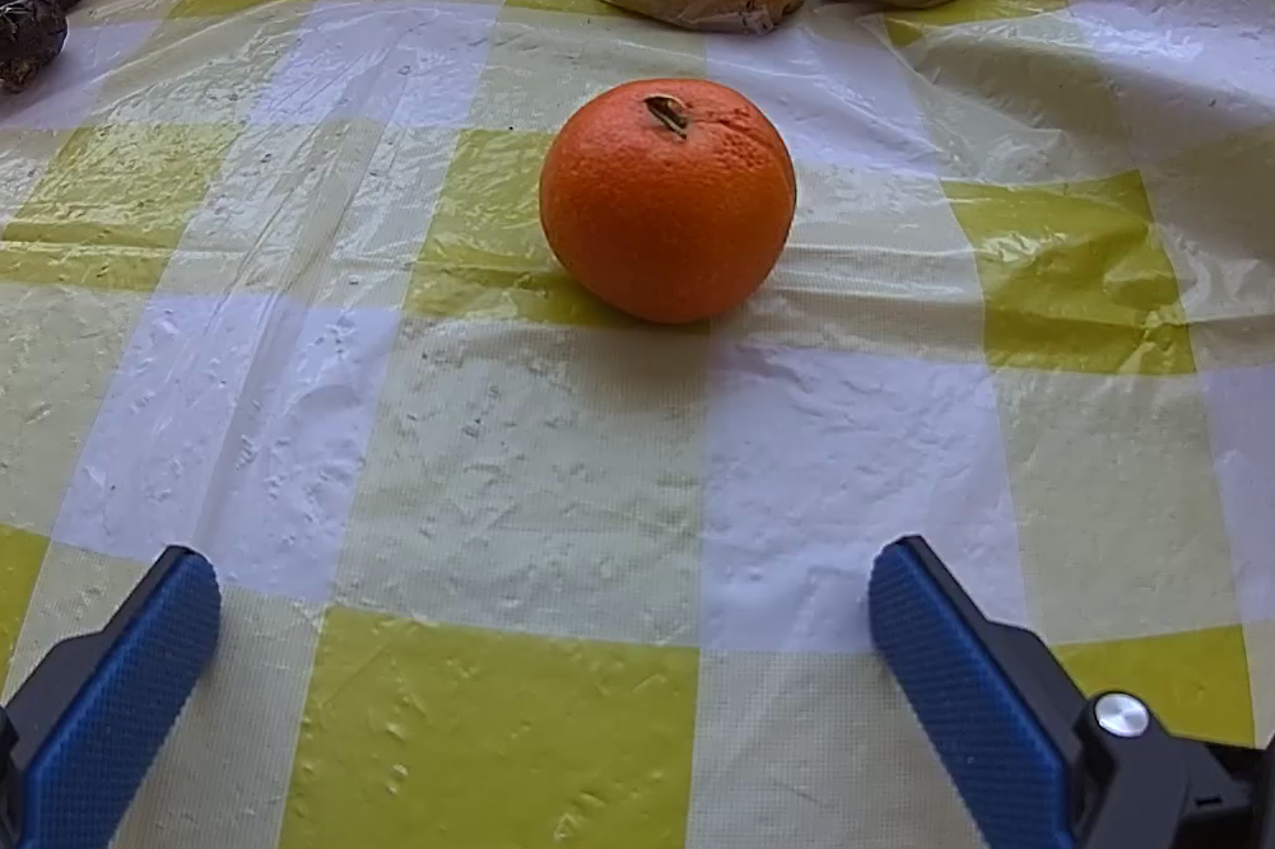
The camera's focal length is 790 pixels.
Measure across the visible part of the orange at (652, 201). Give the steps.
True size ≈ 4.3 cm
Edge pixels: (539, 201), (795, 201)
Size in the image = 795 - 539 = 256 px
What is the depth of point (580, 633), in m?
0.111
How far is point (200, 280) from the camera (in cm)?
15.2
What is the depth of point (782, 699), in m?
0.103
